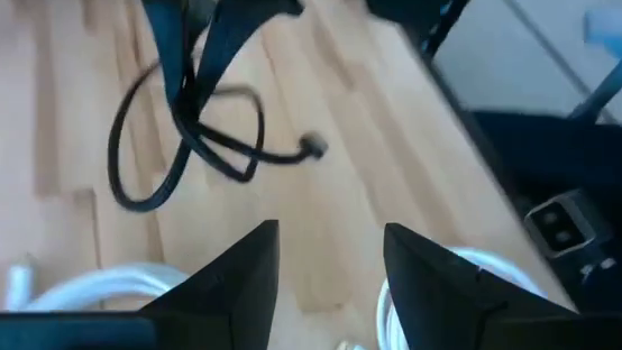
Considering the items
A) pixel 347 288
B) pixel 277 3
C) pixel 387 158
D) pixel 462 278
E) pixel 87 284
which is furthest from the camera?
pixel 387 158

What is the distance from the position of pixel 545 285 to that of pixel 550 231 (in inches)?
1.92

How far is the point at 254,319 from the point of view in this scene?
7.4 centimetres

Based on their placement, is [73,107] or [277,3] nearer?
[277,3]

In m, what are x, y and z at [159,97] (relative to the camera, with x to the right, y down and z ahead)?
(-0.147, -0.076, 0.348)

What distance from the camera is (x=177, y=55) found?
5.99 inches

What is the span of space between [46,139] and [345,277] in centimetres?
27.9

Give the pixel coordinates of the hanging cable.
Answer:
[190,126]

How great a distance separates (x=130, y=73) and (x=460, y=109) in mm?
359

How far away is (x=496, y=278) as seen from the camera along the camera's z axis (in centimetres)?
7.1

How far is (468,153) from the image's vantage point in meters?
0.387

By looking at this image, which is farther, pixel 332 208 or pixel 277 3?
pixel 332 208

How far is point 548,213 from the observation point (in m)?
0.337

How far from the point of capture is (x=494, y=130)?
0.437 metres

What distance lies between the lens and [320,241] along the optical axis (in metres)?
0.303

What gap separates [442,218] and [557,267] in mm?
110

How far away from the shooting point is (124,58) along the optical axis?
1.190 feet

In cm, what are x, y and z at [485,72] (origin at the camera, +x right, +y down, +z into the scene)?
(72.8, -42.9, 153.2)
